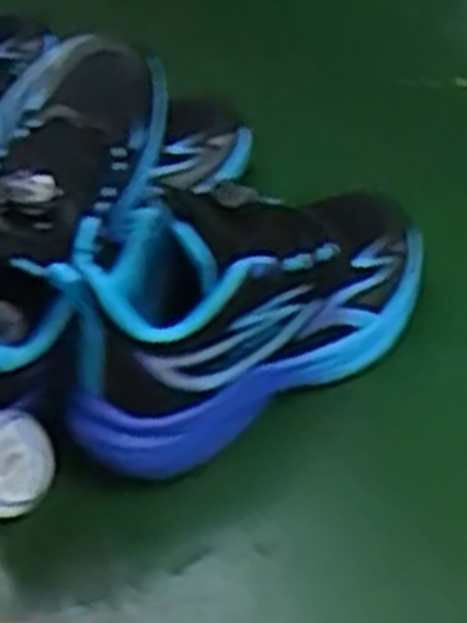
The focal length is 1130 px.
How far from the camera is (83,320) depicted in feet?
1.763

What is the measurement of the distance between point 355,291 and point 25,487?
19.8 cm

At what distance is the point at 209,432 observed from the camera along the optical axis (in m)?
0.573

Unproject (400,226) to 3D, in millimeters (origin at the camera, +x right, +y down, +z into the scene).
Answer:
(95, -49, 646)

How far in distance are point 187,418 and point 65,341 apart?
0.232 feet

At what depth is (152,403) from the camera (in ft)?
1.801

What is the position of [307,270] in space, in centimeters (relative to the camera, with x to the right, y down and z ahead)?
(3.8, -2.1, 57.9)

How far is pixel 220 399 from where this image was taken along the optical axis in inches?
22.30

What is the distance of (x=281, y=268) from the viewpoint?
0.560m

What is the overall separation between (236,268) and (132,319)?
0.055m

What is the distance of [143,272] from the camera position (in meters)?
0.552

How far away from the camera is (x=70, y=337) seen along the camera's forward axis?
1.786 feet

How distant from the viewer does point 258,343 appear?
0.565 meters

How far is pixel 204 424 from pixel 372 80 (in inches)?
64.27

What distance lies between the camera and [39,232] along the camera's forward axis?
52.5 cm

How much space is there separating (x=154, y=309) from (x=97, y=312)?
0.045 m

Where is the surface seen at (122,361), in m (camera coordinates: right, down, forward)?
(-0.052, 0.023, 0.533)
